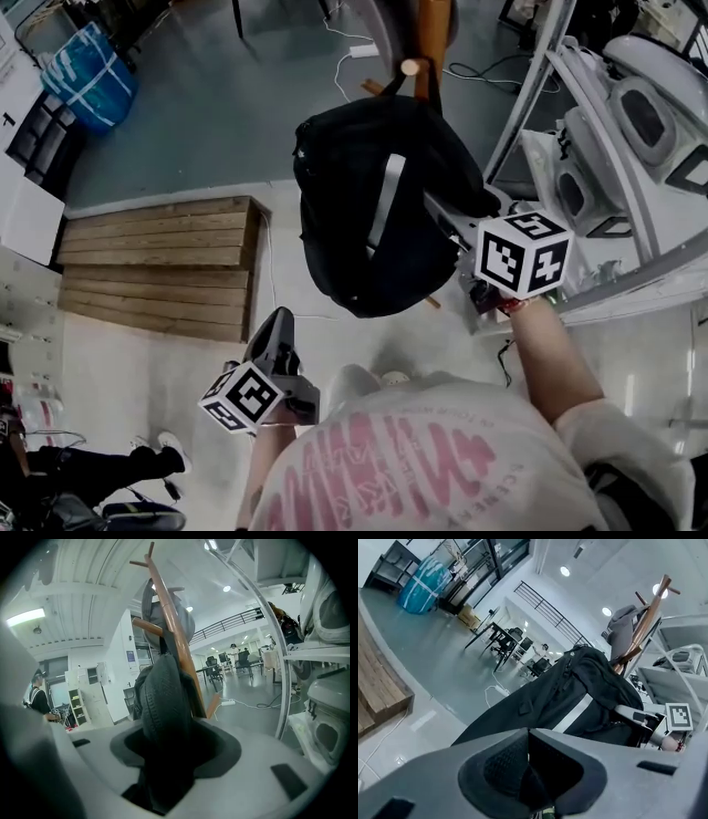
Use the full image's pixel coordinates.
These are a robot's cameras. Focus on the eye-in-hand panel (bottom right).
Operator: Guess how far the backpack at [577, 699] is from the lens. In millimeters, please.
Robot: That's 309 millimeters.
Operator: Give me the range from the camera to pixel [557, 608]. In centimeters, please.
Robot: 551.3 centimeters.
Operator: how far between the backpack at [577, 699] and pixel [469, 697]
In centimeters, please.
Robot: My estimate is 103.9 centimeters.
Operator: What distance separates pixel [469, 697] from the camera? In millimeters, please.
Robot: Estimated at 1061 millimeters.
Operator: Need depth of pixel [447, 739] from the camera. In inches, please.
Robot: The camera is 29.8 inches from pixel [447, 739].
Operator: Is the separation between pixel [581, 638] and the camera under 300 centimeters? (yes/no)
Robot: No.
